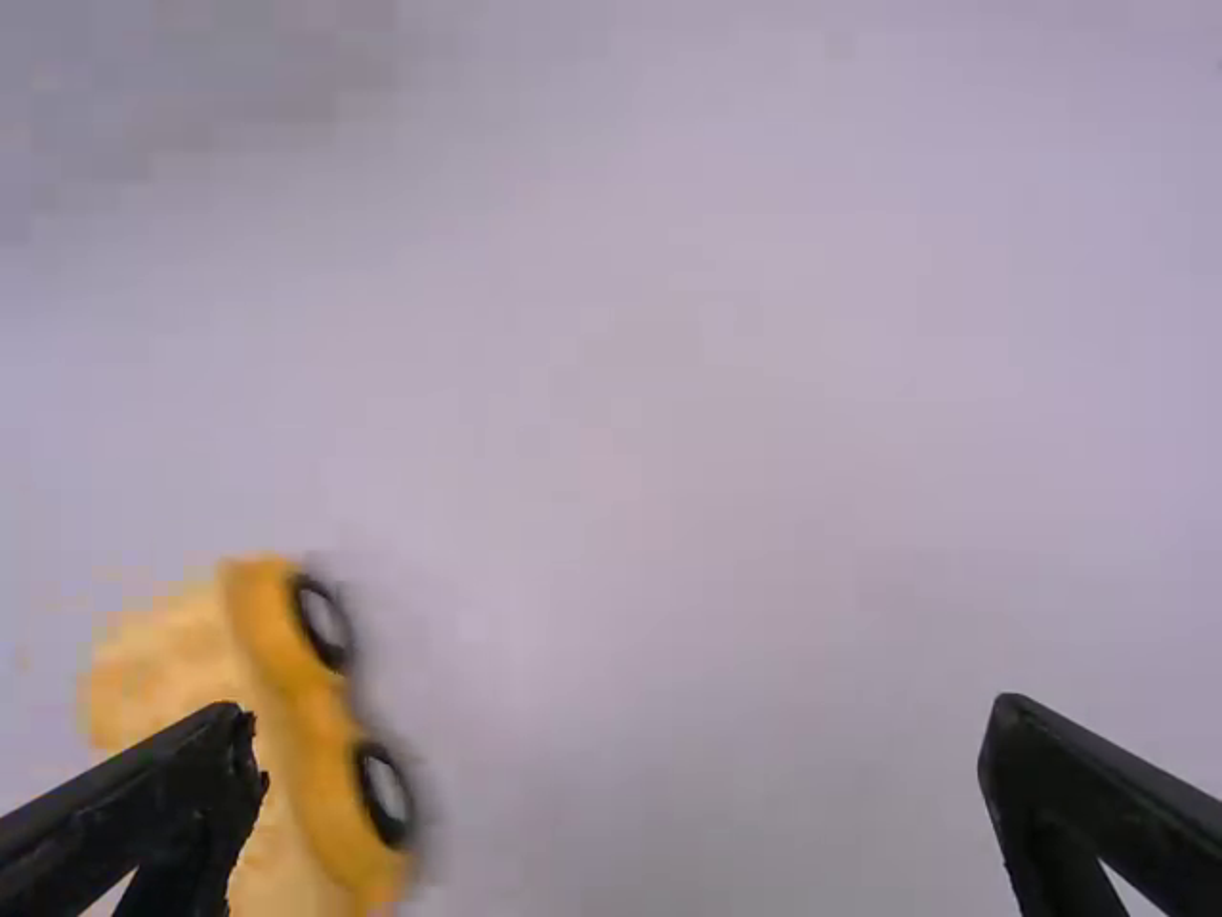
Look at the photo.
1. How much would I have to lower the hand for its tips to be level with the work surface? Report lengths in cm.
11.3
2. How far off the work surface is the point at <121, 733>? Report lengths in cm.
3.8
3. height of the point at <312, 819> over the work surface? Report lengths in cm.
3.5
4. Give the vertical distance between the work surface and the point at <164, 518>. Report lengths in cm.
0.0
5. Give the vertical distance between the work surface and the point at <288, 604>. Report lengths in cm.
2.7
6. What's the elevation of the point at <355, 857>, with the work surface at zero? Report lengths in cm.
3.0
